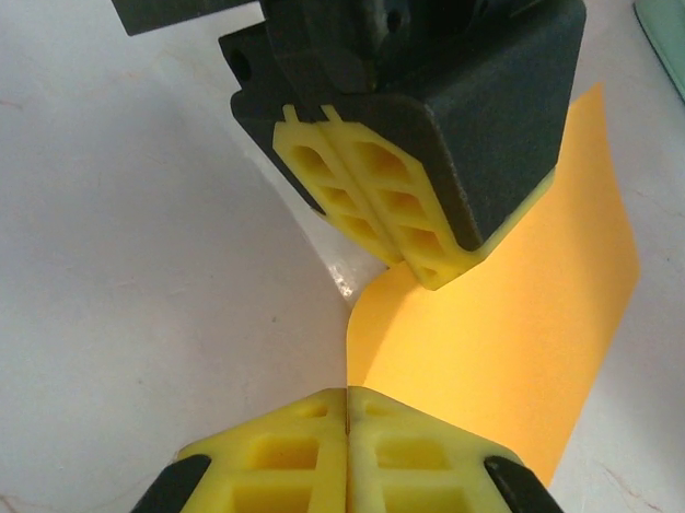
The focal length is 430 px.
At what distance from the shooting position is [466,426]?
0.464ft

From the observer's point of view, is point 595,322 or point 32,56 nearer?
point 32,56

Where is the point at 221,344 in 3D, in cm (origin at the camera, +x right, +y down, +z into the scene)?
(-3.5, 2.6, 12.5)

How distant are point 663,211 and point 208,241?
25.7 cm

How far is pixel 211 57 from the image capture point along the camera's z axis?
0.167 meters

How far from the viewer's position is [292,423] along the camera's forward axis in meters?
0.074

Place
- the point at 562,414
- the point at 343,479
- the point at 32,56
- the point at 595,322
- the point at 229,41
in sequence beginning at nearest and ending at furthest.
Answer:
the point at 343,479 → the point at 229,41 → the point at 32,56 → the point at 562,414 → the point at 595,322

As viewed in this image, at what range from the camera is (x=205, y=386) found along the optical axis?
119mm

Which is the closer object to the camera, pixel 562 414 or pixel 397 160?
pixel 397 160

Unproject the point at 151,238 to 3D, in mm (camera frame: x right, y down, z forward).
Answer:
(-58, -5, 130)

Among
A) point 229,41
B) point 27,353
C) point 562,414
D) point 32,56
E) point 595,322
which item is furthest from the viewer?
point 595,322

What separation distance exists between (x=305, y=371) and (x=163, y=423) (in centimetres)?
4.2

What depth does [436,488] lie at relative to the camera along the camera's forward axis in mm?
58

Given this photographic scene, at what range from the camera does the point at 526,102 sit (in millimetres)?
75

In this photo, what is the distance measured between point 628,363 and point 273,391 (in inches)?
6.21

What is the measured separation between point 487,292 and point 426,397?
49mm

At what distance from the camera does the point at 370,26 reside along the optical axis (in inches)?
2.08

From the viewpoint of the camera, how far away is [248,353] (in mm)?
127

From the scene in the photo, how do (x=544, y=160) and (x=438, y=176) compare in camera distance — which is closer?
(x=438, y=176)

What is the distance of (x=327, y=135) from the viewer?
0.075 m

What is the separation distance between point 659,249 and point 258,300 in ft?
0.724

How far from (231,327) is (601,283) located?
0.168 m

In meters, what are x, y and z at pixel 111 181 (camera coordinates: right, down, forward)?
(-0.072, -0.023, 0.132)
